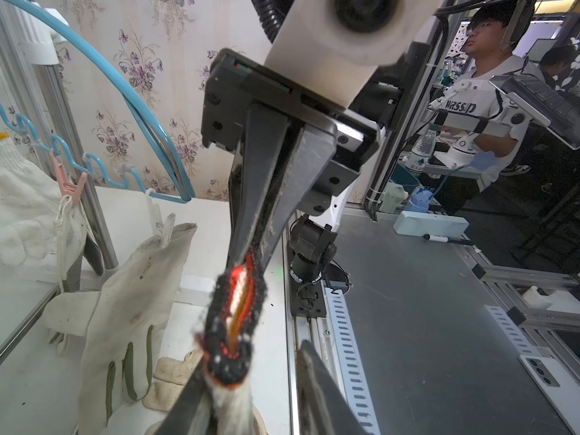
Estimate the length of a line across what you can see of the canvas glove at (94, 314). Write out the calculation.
Actual span ~ 15.6 cm
Edges: (50, 301), (162, 335)
Span in pixels = sqrt((162 - 50)**2 + (335 - 301)**2) = 117 px
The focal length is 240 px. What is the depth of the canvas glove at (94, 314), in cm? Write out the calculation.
Distance from the camera = focal length * actual span / span in pixels = 240 * 15.6 / 117 = 32.0 cm
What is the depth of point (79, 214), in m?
0.342
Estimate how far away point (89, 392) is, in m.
0.283
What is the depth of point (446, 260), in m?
0.668
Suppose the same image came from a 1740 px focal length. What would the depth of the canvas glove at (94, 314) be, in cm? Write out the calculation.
Distance from the camera = focal length * actual span / span in pixels = 1740 * 15.6 / 117 = 232.0 cm
